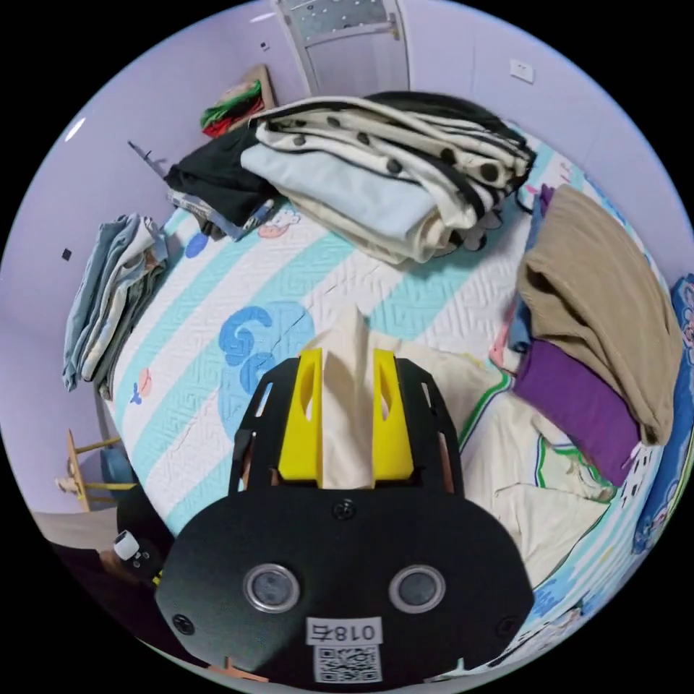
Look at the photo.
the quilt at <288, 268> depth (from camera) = 26.1 cm
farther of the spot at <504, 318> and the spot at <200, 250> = the spot at <200, 250>
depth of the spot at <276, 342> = 24.0 cm
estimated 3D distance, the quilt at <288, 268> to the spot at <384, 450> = 26.3 cm
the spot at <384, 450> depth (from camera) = 6.6 cm
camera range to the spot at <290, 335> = 24.0 cm
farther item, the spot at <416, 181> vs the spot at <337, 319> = the spot at <337, 319>
